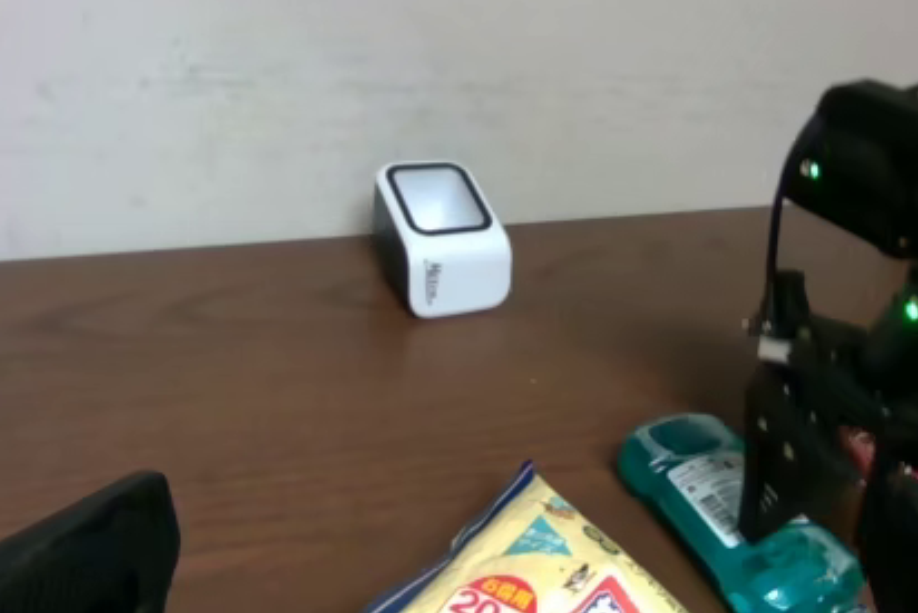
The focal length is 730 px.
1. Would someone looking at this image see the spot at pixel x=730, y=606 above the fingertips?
no
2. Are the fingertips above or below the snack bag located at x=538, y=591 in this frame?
above
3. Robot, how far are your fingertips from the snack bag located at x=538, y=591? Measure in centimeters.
22.3
